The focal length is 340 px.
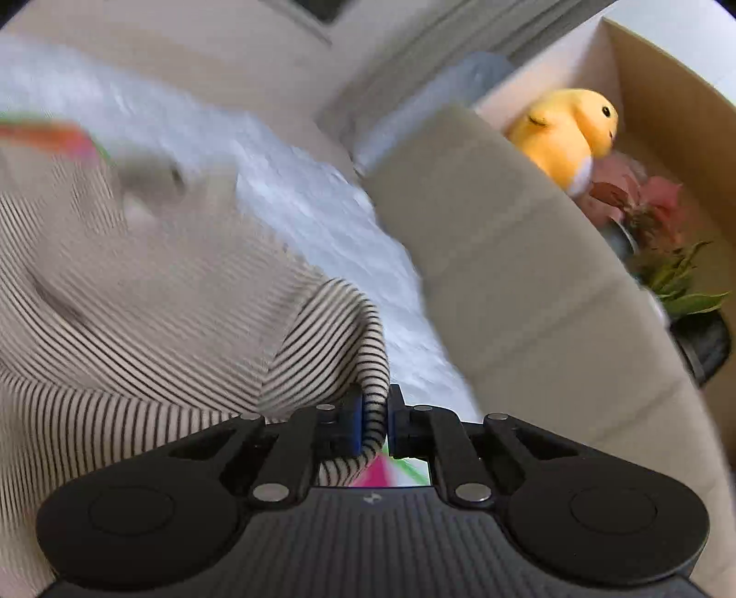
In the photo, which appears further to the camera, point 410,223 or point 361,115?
point 361,115

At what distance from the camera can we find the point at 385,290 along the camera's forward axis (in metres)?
0.51

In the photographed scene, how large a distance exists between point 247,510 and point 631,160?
4.061 ft

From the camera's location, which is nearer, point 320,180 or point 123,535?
point 123,535

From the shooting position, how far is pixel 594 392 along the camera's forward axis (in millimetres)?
418

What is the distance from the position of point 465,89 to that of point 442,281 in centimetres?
105.3

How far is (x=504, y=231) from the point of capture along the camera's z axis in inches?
21.75

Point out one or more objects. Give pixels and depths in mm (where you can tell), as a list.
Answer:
- beige padded headboard (529, 276): 514 mm
- potted plant (690, 294)
- yellow plush toy (566, 133): 617 mm
- striped garment (161, 299)

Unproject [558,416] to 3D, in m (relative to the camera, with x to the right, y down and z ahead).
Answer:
(0.281, 0.156, 0.443)

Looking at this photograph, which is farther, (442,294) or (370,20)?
(370,20)

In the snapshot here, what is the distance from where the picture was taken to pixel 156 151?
0.30 metres

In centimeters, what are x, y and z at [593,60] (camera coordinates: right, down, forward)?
(64.1, -72.5, 62.4)

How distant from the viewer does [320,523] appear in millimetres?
49

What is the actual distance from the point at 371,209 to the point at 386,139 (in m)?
0.82

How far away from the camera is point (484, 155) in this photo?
1.972ft

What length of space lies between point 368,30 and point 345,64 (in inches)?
7.46

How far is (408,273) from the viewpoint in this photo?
23.47 inches

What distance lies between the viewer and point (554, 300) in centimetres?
48.2
